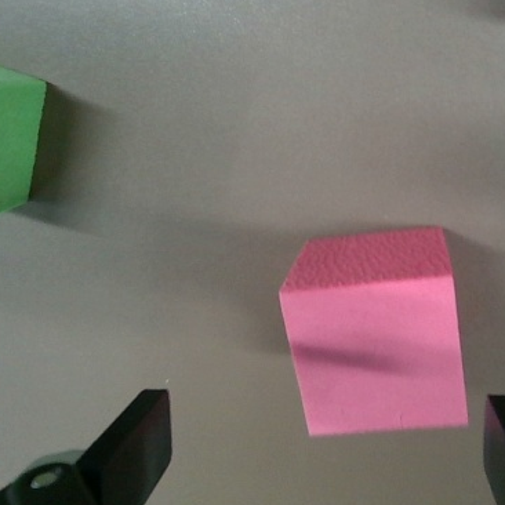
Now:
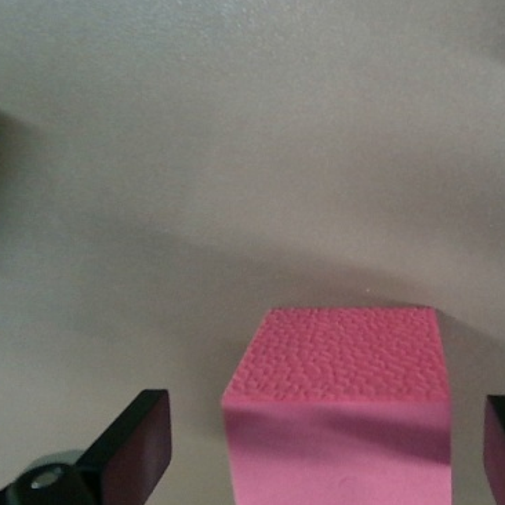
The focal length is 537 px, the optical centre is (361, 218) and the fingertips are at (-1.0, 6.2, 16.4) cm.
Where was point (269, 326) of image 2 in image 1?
[309, 249]
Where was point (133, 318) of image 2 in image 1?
[198, 260]
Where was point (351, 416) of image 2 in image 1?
[378, 294]
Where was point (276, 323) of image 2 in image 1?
[314, 247]
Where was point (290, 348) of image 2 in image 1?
[327, 260]
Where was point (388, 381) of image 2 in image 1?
[405, 270]
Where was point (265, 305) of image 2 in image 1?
[304, 237]
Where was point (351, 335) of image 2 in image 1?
[374, 249]
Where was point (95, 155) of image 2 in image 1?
[158, 127]
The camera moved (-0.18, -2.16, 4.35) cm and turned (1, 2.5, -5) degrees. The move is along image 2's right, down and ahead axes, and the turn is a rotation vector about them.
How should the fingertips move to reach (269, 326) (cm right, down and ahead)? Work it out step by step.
In image 1: (309, 249)
Lens distortion: small
Without the rotation = (309, 249) rotated by (-1, -2.5, 5) degrees = (282, 253)
Shift in y = 253 − 326 = -73 px
Pixels from centre = 253 − 218 = 35 px
Depth = (focal length × move down − pixels from centre × move ahead) / shift = (537 × (-2.16) − 35 × 4.35) / (-73) = (-1159.92 − 152.25) / (-73) = -1312.17 / (-73) = 18.0 cm
Right of the camera = (x − centre x) × depth / focal length = (269 − 361) × 18.0 / 537 = -3.1 cm
Down from the camera = (y − centre y) × depth / focal length = (326 − 218) × 18.0 / 537 = 3.6 cm
Offset = (right, down, depth) − fingertips = (-3.1, 3.6, 18.0) − (-1.0, 6.2, 16.4) = (-2.1, -2.6, 1.6) cm
Between the fingers? no
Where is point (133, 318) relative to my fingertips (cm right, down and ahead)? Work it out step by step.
In image 1: (198, 260)
Lens distortion: small
Without the rotation = (198, 260) rotated by (-1, -2.5, 5) degrees = (168, 254)
Shift in y = 254 − 318 = -64 px
Pixels from centre = 254 − 218 = 36 px
Depth = (focal length × move down − pixels from centre × move ahead) / shift = (537 × (-2.16) − 36 × 4.35) / (-64) = (-1159.92 − 156.6) / (-64) = -1316.52 / (-64) = 20.6 cm
Right of the camera = (x − centre x) × depth / focal length = (133 − 361) × 20.6 / 537 = -8.7 cm
Down from the camera = (y − centre y) × depth / focal length = (318 − 218) × 20.6 / 537 = 3.8 cm
Offset = (right, down, depth) − fingertips = (-8.7, 3.8, 20.6) − (-1.0, 6.2, 16.4) = (-7.7, -2.4, 4.2) cm
Between the fingers? no
